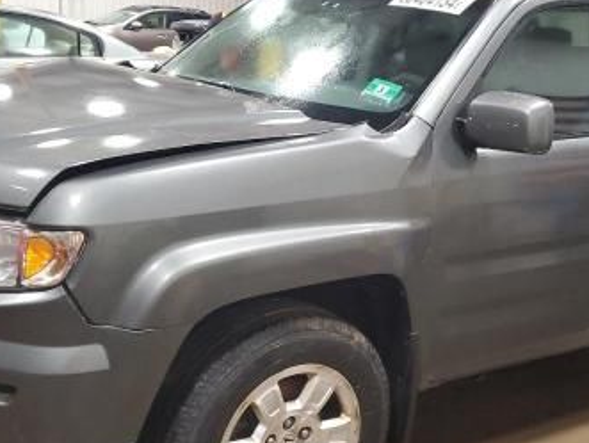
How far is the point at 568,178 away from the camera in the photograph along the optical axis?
9.55 feet

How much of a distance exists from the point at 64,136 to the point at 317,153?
640 mm

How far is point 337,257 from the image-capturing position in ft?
7.92

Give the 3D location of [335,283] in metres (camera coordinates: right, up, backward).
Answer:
(0.12, -0.18, -2.58)

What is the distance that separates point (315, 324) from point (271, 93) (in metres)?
0.91

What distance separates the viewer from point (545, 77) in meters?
2.99

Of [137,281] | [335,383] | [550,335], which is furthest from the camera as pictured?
[550,335]

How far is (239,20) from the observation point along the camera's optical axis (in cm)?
369

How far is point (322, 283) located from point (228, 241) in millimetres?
358

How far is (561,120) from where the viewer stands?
2.98 metres

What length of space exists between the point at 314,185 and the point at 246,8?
5.31ft

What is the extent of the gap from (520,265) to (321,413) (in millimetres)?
820

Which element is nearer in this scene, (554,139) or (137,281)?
(137,281)

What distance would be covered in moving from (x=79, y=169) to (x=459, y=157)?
1.11 m

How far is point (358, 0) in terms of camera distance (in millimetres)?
3267

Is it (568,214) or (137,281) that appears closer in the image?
(137,281)

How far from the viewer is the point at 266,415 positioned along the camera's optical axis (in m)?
2.44

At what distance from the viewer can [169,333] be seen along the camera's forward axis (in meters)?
2.18

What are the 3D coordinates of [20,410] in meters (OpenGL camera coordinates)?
(-0.63, -0.44, -2.16)

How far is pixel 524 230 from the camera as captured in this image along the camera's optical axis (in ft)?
9.32

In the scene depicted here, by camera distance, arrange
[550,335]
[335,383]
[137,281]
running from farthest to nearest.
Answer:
[550,335]
[335,383]
[137,281]

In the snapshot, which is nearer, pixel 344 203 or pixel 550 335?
pixel 344 203

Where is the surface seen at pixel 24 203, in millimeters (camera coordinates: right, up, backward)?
(-611, 40, -2126)
